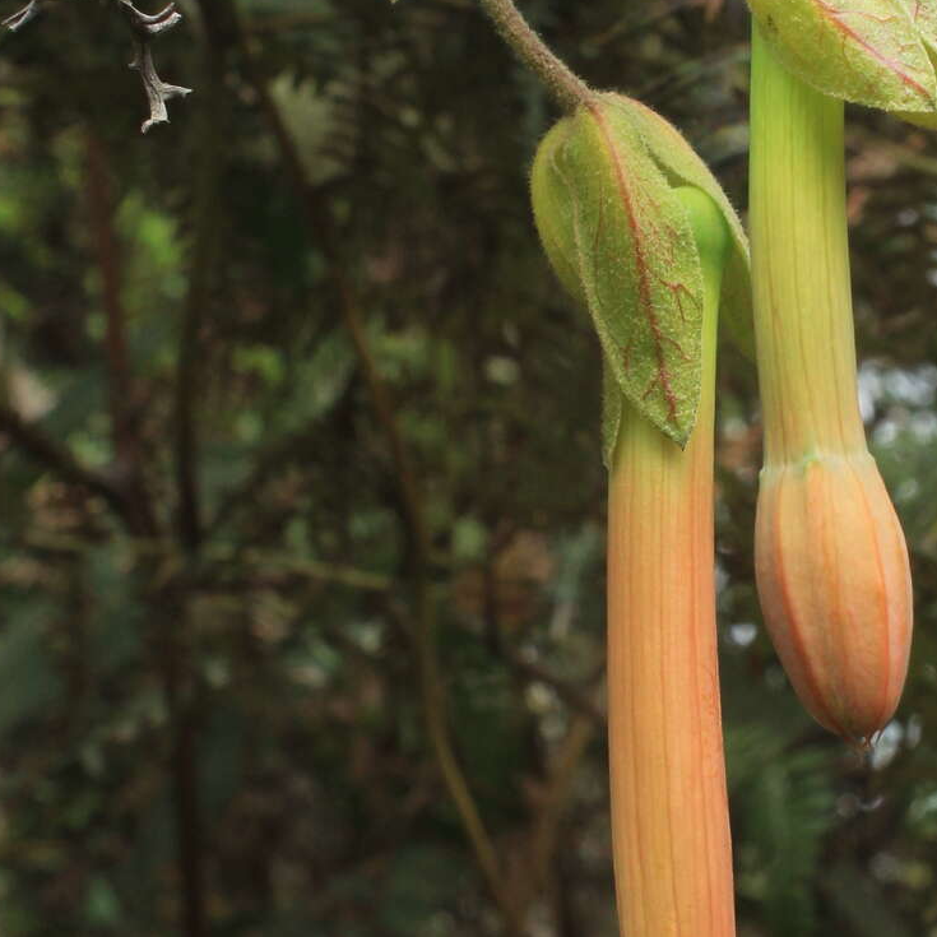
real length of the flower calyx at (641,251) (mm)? 37
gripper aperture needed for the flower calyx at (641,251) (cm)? 2.0
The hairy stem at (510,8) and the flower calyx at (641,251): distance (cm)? 2.8
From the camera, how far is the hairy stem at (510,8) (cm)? 26.6
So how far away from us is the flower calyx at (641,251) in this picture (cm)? 27.7
